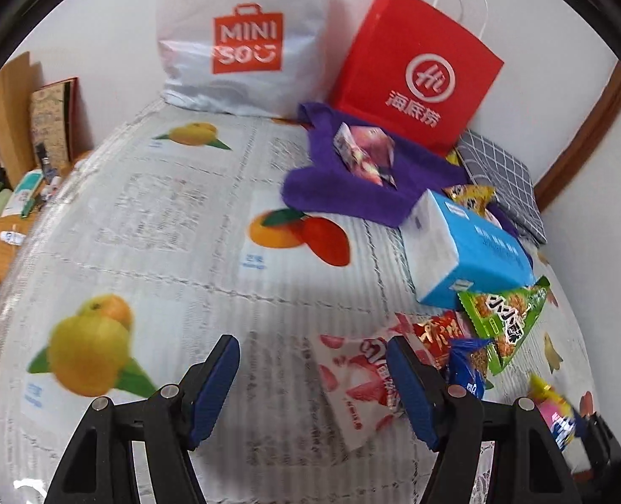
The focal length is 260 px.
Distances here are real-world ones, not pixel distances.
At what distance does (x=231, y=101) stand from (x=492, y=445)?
1.588 feet

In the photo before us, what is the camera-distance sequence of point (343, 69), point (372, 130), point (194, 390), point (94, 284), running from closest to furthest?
point (194, 390) < point (94, 284) < point (372, 130) < point (343, 69)

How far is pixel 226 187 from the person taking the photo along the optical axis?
21.1 cm

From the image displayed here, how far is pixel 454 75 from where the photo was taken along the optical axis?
0.29m

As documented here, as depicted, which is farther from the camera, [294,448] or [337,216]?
[337,216]

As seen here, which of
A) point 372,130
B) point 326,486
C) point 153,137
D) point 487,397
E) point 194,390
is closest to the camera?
point 194,390

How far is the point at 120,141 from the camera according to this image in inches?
8.39

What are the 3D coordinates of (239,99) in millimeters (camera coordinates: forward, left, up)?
(309, 98, 215)

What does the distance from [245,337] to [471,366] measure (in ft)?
0.46

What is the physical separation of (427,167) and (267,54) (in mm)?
313

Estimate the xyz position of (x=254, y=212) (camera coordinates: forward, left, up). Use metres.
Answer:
(0.204, 0.045, 0.032)

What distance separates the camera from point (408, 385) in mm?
81

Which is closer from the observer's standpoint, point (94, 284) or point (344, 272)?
point (94, 284)

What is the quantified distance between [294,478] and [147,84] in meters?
0.62

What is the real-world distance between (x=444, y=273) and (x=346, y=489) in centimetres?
16.0

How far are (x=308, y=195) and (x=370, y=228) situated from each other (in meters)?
0.07

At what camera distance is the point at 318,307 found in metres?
0.17

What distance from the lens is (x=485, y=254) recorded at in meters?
0.18

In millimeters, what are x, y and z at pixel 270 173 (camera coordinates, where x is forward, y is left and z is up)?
(245, 39, 78)

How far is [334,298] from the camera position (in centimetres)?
17.4

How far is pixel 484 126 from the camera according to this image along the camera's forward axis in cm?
46.3

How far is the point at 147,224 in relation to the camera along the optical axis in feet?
0.53

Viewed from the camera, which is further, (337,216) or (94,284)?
(337,216)
